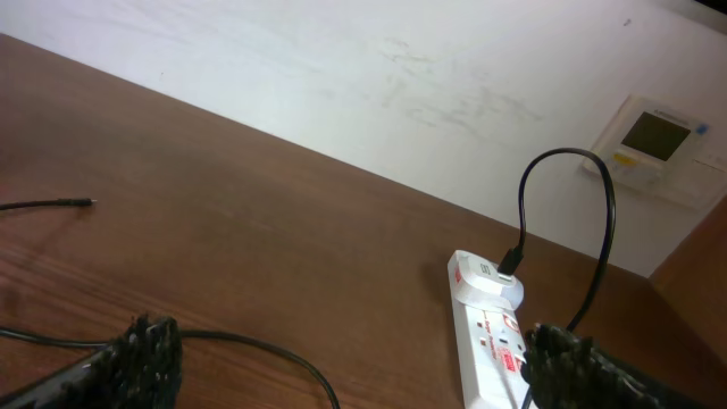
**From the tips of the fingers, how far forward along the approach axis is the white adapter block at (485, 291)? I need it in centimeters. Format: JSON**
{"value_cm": 22.0}

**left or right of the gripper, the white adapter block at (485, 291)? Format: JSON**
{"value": "right"}

